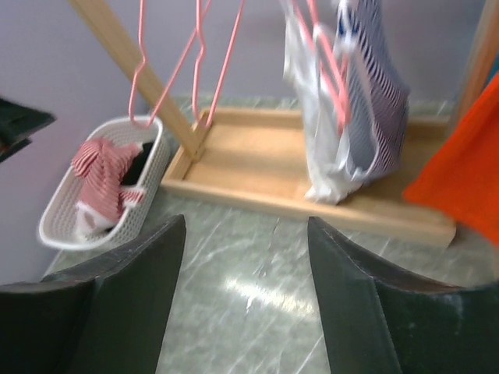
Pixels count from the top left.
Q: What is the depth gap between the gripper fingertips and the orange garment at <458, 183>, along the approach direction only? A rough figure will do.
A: 0.14 m
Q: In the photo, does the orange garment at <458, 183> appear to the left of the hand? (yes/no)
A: no
